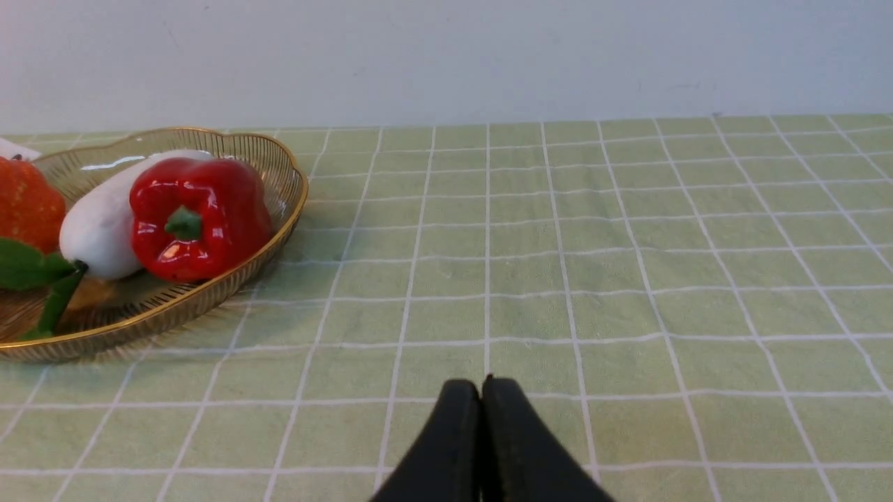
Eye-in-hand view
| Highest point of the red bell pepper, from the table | 7.6 cm |
